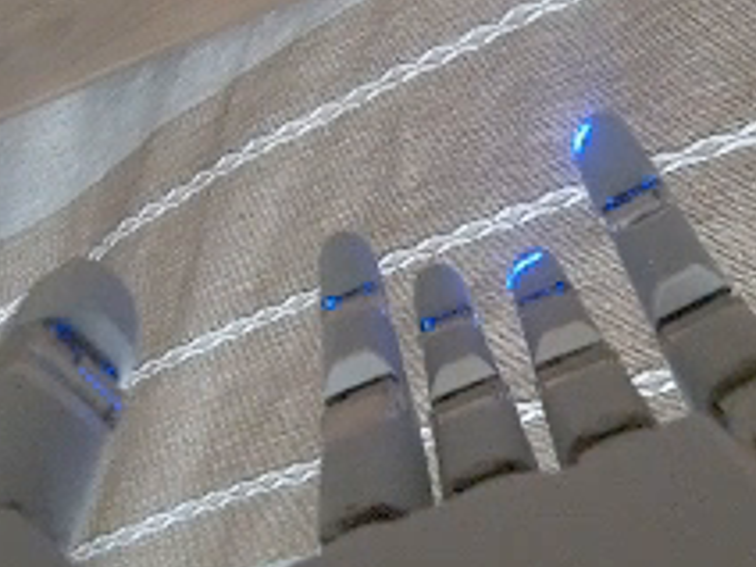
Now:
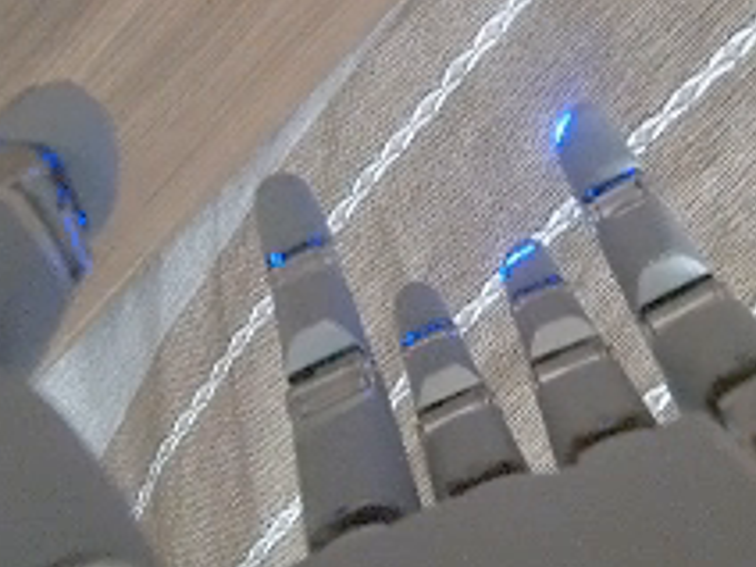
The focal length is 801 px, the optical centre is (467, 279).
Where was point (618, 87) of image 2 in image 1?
[653, 108]
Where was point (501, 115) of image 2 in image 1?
[538, 79]
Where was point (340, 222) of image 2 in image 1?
[357, 102]
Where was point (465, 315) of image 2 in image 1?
[434, 243]
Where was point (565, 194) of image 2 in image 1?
[571, 182]
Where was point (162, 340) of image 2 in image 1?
[159, 127]
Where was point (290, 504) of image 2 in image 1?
[218, 330]
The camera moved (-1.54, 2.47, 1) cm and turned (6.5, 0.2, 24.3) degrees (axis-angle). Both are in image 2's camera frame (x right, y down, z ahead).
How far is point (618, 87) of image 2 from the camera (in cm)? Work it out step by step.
Match in image 1: (653, 108)
Lens distortion: small, but non-square pixels can throw off triangulation
Depth by eye ≈ 43.0 cm
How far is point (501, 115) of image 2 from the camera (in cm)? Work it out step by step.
Match in image 1: (538, 79)
Lens distortion: small, but non-square pixels can throw off triangulation
Depth by eye ≈ 46.4 cm
